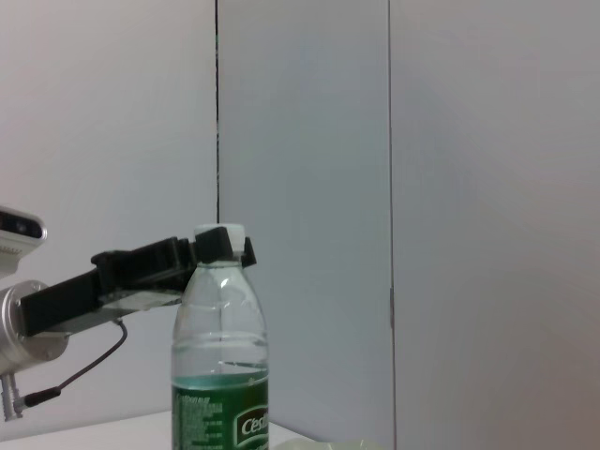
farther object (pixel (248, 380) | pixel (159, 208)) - Pixel (159, 208)
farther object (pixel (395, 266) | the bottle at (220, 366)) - Pixel (395, 266)
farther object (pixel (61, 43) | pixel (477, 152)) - Pixel (61, 43)
